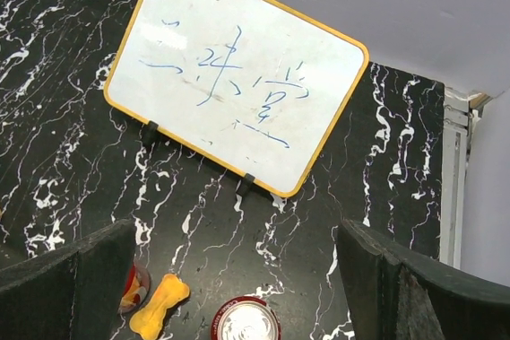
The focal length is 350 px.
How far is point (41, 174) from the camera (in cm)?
45.7
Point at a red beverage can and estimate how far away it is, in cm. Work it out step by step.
Position in the image: (246, 326)
Edge pixels: (211, 339), (279, 327)
Size in the image = √((279 - 211)² + (339 - 327)²) = 69 px
True size ≈ 6.1 cm
Distance from the camera = focal length · true size / size in the image = 350 · 6.1 / 69 = 30.9 cm
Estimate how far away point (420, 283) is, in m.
0.08
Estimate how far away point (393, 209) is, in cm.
50.2
